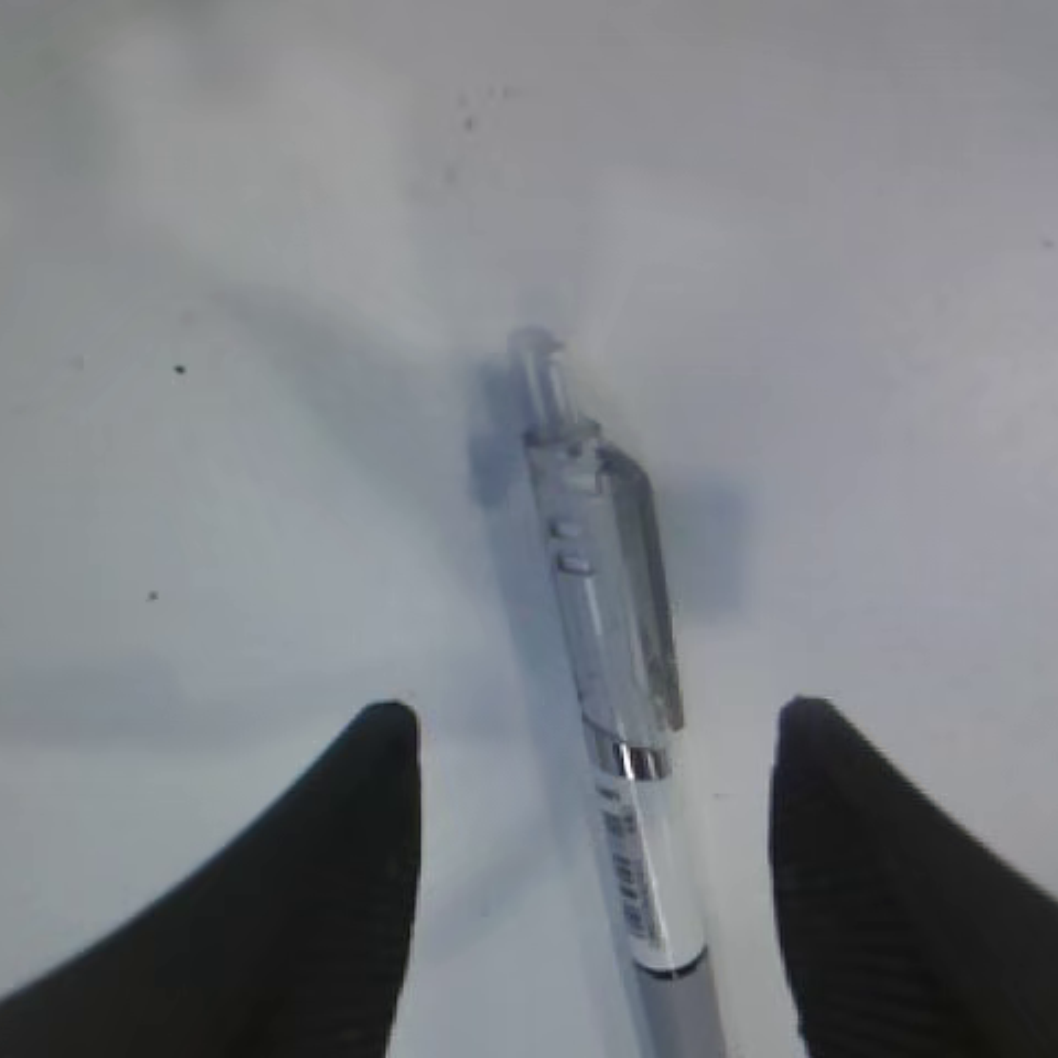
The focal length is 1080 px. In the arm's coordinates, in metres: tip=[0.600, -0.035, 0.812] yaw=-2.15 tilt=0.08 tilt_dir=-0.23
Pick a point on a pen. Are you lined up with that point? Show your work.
Pen: pixel (594, 497)
Where the gripper would land: (602, 661)
Gap right in the image ≈ -0.001 m
Gap up in the image ≈ 0.023 m
Image right, in the arm's axes = (cos(yaw), sin(yaw)) = (cos(-2.15), sin(-2.15)) = (-0.547, -0.837)
Image up, in the arm's axes = (-sin(yaw), cos(yaw)) = (0.837, -0.547)
Move = gap right × image right + gap up × image up = -0.001 × (-0.547, -0.837) + 0.023 × (0.837, -0.547) = (0.020, -0.012) m
New position = tip + move = (0.600, -0.035) + (0.020, -0.012) = (0.620, -0.047) m
Length of the move = √(0.020² + (-0.012)²) = 0.023 m
Lined up (within 0.02 m)? 0.023 ≥ 0.02, so no
